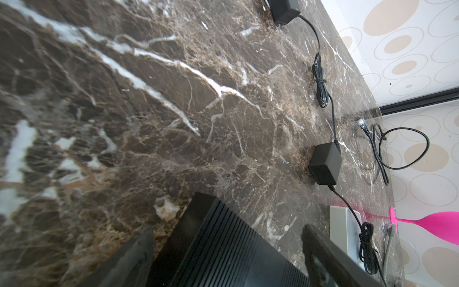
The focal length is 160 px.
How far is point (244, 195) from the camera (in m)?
0.150
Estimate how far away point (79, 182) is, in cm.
8.3
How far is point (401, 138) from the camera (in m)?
0.666
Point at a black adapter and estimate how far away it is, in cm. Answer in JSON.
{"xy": [289, 12], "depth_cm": 21.8}
